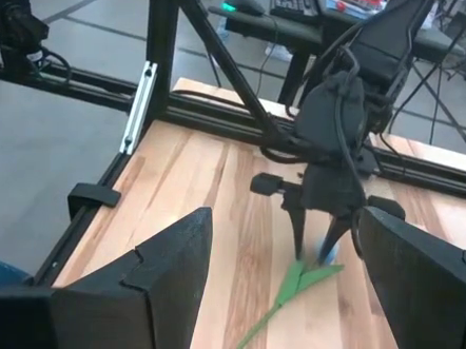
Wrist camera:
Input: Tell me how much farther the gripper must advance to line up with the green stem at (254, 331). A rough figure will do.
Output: 0.18 metres
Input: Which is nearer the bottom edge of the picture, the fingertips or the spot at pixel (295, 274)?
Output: The spot at pixel (295, 274)
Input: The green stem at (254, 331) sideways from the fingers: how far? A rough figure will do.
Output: Left by 0.01 metres
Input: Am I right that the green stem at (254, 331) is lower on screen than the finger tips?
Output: Yes
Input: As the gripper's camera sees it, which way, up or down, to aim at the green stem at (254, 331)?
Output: Down
